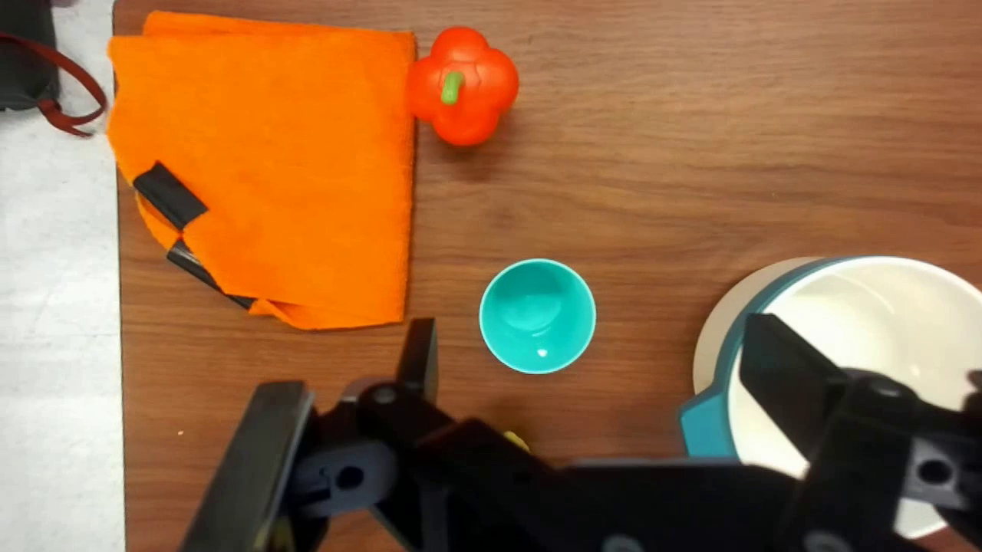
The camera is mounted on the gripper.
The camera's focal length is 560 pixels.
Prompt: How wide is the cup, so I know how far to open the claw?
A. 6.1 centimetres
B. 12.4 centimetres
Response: A

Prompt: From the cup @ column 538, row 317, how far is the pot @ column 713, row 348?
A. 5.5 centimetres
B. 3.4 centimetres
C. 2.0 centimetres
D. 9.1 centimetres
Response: D

